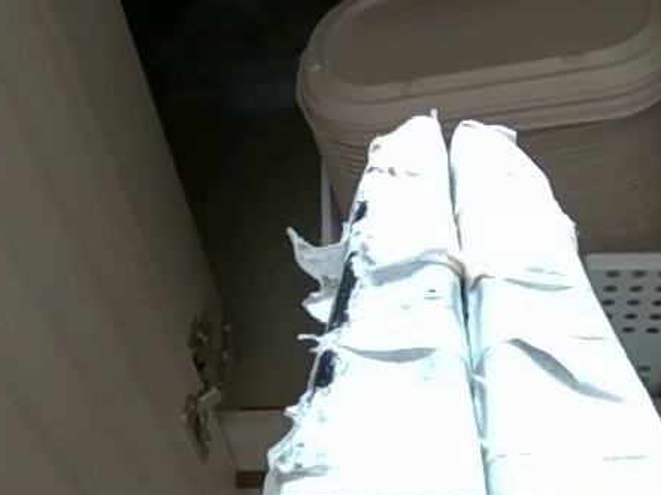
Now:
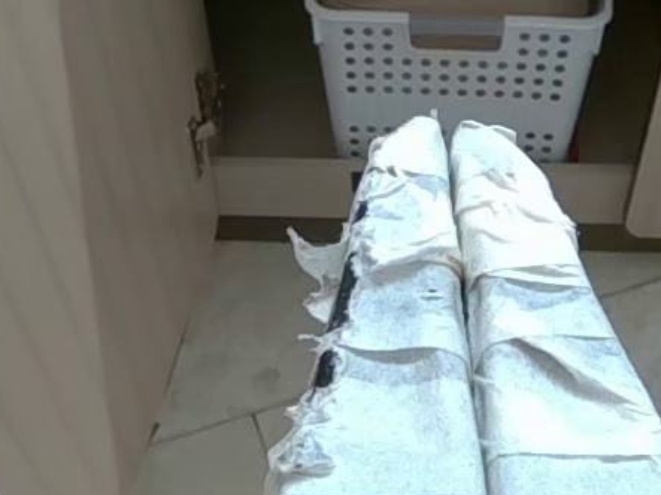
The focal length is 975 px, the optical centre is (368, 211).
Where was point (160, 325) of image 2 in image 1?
out of view
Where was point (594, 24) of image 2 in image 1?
out of view
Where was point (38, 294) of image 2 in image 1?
out of view
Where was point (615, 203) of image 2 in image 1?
out of view
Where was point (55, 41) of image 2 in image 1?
out of view
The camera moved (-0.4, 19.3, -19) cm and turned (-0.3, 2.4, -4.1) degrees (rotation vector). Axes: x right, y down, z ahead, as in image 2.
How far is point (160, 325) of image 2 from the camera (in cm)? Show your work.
Same point in image 1: out of view, so can't triangulate
Depth: about 80.3 cm
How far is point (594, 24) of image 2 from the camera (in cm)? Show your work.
Same point in image 1: out of view, so can't triangulate
Depth: about 79.6 cm
